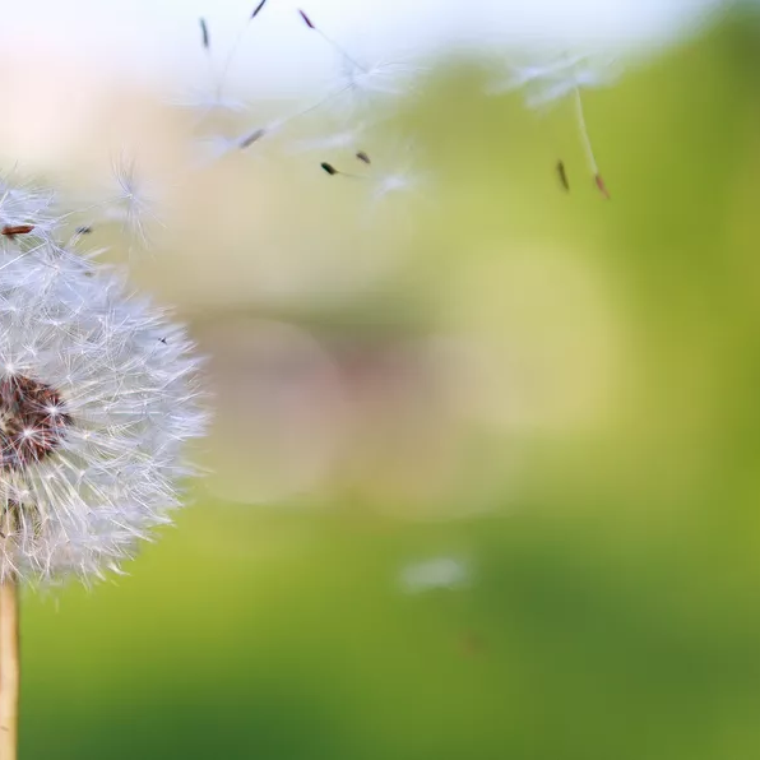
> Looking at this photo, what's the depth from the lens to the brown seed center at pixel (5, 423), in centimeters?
Its depth is about 11.9 centimeters.
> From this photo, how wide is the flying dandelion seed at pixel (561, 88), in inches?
0.5 inches or so.
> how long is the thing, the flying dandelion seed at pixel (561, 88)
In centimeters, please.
I make the flying dandelion seed at pixel (561, 88) about 1.9 centimeters.
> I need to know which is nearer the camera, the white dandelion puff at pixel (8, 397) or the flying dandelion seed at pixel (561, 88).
That's the white dandelion puff.
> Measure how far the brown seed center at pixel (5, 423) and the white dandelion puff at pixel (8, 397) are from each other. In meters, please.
Straight line: 0.003 meters.
